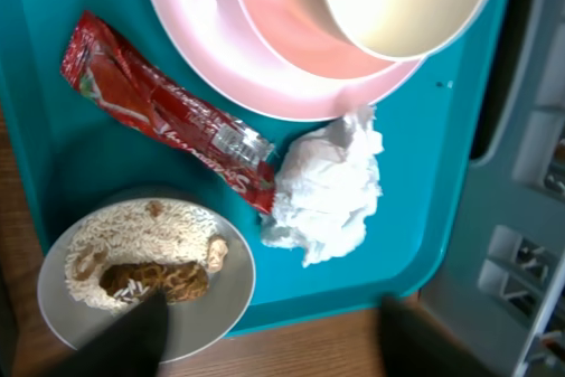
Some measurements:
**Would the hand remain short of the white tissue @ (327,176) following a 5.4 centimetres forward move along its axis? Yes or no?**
Yes.

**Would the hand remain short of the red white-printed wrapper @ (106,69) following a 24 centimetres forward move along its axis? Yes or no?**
No.

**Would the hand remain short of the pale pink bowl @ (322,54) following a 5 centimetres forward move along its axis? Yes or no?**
Yes.

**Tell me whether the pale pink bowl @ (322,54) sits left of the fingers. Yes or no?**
No.

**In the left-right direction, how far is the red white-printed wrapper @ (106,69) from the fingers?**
Left 8.7 centimetres.

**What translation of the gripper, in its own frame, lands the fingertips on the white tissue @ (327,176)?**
Right 3.1 centimetres, down 2.0 centimetres, forward 11.9 centimetres.

